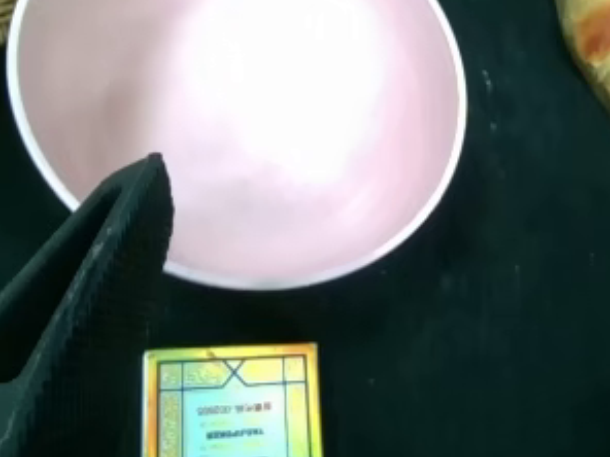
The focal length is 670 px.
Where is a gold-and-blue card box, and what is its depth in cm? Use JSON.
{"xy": [231, 398], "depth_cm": 23.0}
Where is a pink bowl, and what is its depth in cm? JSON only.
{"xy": [231, 36], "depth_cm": 27.8}
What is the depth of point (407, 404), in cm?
26.2
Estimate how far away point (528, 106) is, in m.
0.334
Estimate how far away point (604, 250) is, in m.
0.317
